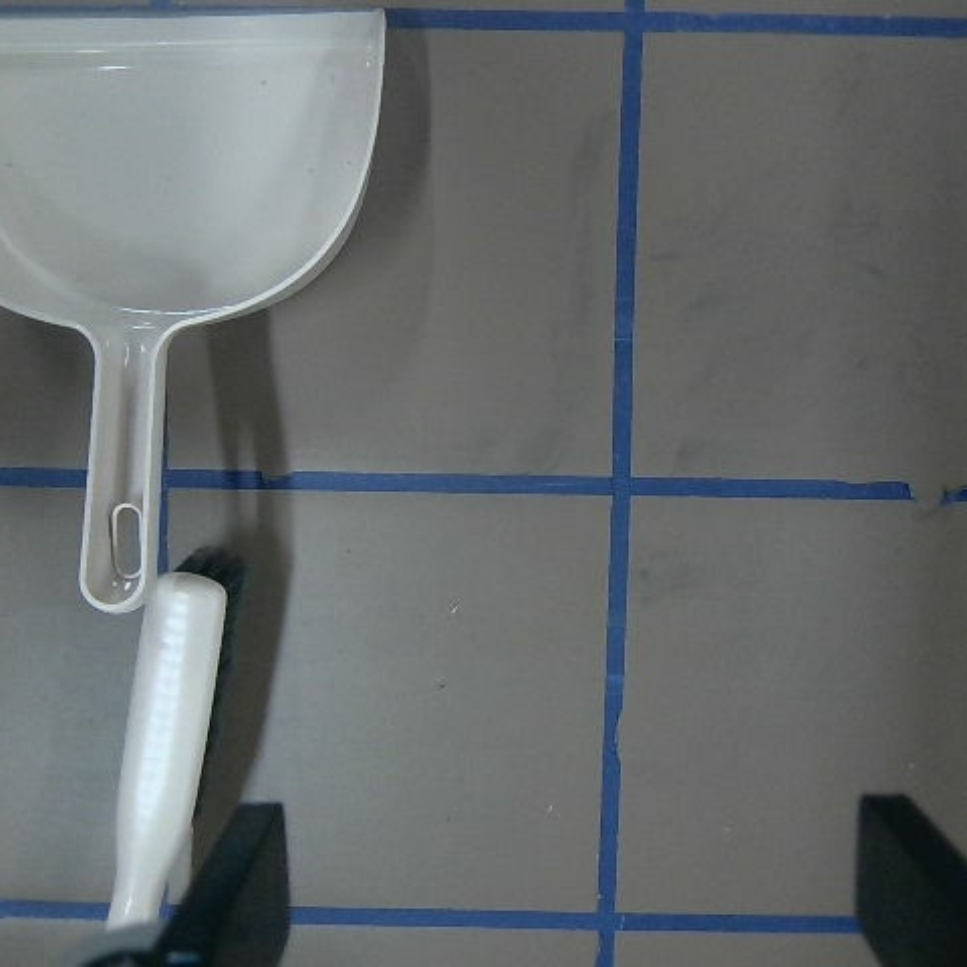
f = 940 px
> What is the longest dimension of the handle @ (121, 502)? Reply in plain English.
around 0.128m
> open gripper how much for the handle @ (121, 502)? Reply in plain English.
Roughly 0.030m.
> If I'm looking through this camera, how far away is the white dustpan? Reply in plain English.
The white dustpan sits about 0.479m away.
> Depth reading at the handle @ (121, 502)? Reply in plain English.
0.417m or so.
